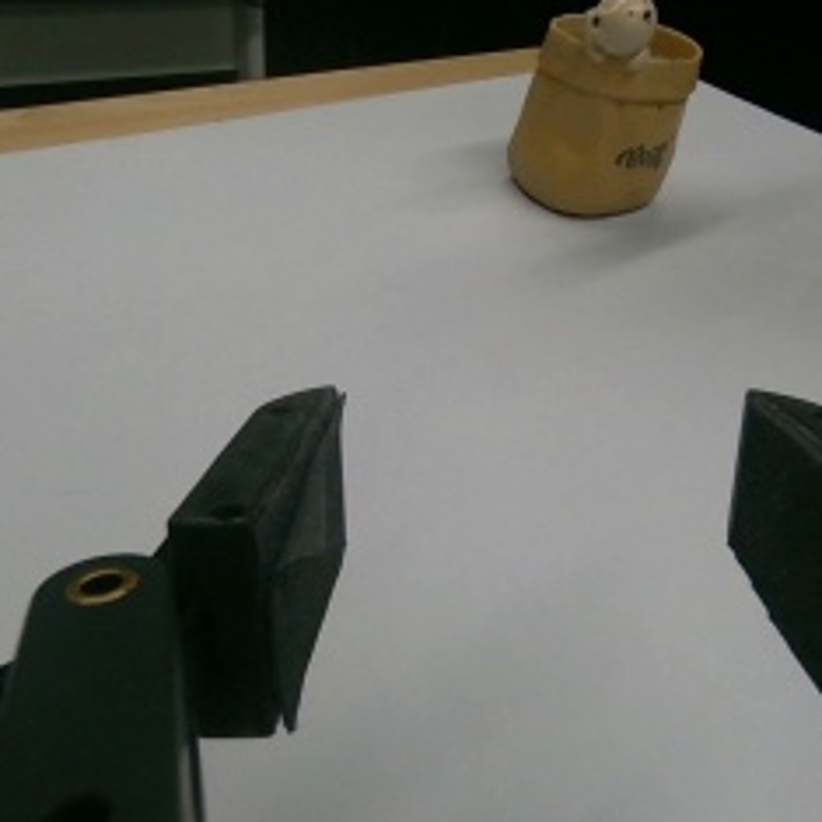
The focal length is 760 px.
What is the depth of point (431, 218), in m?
0.36
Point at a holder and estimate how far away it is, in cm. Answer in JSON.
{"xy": [606, 127], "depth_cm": 34.9}
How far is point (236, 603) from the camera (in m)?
0.07
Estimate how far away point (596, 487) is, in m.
0.24
